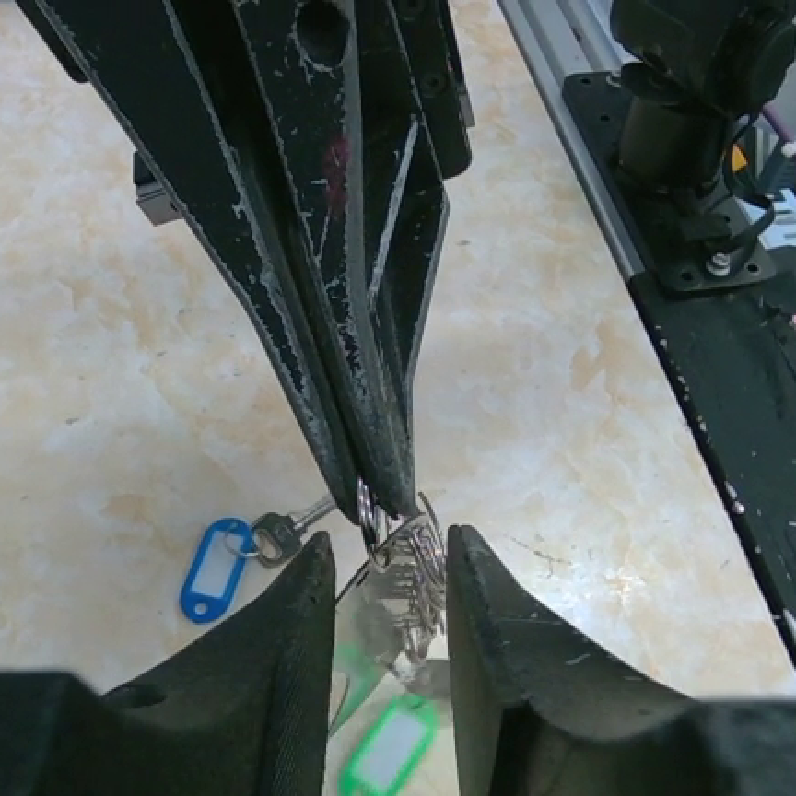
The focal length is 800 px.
The gripper tips — how far from the blue-tagged key at (227,548)? Answer in cm. Round it. Say it as you would aloud.
Answer: Twenty-two centimetres
